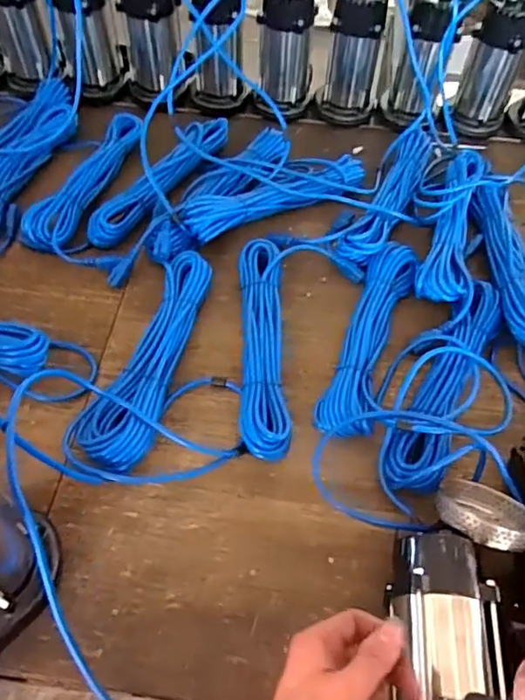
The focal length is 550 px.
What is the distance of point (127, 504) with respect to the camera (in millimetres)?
651

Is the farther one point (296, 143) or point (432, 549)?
point (296, 143)

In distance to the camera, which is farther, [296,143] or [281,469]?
[296,143]

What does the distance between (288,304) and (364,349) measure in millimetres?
154

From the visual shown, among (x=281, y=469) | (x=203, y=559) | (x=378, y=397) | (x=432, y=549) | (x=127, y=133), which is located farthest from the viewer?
(x=127, y=133)

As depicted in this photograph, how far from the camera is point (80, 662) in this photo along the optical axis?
547 mm

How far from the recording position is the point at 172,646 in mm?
571

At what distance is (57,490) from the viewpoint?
26.22 inches

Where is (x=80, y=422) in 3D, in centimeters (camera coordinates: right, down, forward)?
(-22.4, 9.0, 67.6)

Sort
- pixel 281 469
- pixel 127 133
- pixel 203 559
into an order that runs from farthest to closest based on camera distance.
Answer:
pixel 127 133 → pixel 281 469 → pixel 203 559

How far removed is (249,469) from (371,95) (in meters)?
0.836

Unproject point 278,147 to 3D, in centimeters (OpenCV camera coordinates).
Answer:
(2.9, -37.1, 100.6)

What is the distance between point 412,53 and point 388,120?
143 millimetres

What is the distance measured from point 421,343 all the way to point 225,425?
30.1cm

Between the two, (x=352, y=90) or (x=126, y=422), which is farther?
(x=352, y=90)

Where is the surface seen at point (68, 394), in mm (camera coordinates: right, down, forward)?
(-265, 61, 751)

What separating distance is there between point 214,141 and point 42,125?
326 millimetres

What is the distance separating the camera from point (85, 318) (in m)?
0.814

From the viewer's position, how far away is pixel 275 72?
1081 mm

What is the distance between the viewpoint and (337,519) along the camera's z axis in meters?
0.646

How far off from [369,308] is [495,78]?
587 mm

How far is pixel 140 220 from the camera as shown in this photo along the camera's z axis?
91.0 cm

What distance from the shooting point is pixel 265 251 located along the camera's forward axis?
2.808 feet
